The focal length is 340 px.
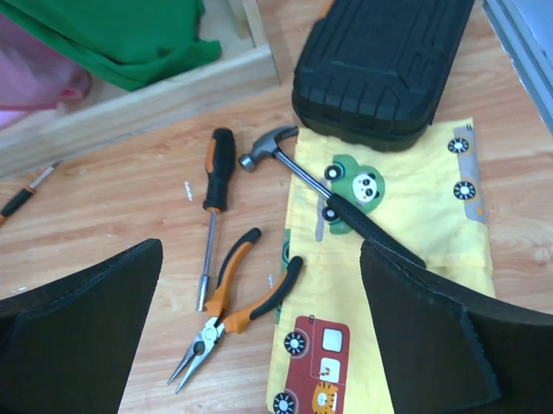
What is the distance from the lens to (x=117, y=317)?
109 mm

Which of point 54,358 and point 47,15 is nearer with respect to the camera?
point 54,358

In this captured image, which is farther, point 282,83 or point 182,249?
point 282,83

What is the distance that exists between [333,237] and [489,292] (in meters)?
0.134

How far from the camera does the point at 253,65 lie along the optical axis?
0.376m

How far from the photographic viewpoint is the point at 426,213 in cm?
30.4

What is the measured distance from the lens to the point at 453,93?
0.361 metres

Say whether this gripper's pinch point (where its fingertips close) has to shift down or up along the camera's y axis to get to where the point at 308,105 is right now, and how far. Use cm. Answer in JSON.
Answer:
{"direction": "up", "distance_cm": 11.6}

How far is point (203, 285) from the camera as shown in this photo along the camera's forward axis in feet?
1.066

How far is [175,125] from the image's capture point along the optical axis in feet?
1.390

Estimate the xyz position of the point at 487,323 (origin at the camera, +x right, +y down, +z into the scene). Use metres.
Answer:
(0.041, 0.022, 0.063)

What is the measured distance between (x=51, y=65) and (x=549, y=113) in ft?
1.832

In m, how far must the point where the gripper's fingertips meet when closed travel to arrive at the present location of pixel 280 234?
0.192

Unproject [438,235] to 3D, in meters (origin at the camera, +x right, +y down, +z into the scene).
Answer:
(0.144, 0.026, 0.293)

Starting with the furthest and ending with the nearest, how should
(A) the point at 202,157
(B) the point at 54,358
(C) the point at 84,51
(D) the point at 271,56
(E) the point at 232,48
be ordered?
(E) the point at 232,48, (A) the point at 202,157, (D) the point at 271,56, (C) the point at 84,51, (B) the point at 54,358

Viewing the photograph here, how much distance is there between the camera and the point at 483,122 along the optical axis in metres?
0.342

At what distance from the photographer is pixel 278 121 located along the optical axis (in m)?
0.395

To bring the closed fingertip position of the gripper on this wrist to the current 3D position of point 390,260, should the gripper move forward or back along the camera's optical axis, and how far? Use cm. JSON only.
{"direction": "back", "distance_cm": 3.2}

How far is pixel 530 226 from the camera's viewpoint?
11.64 inches

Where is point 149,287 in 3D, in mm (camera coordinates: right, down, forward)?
(-51, 34, 137)

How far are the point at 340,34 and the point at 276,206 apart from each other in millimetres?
186

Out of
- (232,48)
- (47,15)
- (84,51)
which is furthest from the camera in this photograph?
(232,48)

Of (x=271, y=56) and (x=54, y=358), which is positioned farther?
(x=271, y=56)

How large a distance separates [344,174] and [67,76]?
37.1cm

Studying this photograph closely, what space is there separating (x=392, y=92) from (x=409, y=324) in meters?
0.248

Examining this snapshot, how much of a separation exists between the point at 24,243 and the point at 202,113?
267 millimetres

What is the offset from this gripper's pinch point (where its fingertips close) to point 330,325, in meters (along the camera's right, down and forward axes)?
(0.055, 0.085, 0.141)
